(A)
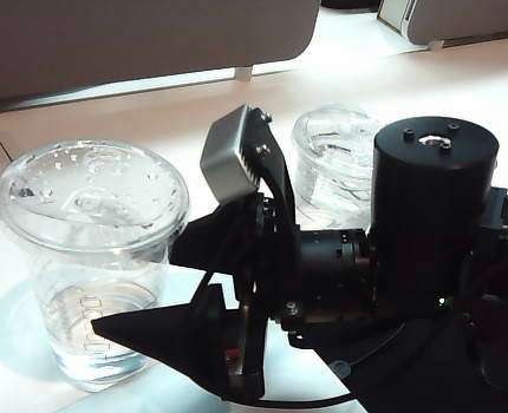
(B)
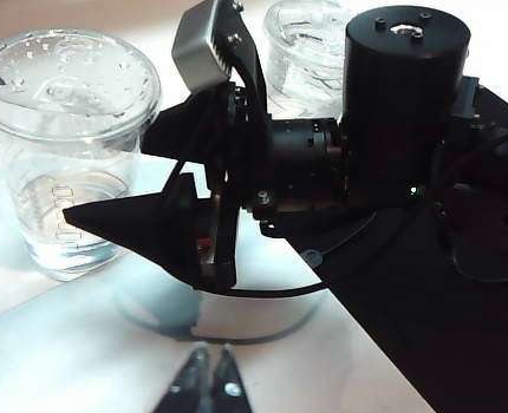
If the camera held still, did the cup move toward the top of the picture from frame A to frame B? Yes
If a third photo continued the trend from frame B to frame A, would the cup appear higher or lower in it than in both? Lower
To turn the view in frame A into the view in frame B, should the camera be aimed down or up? Down
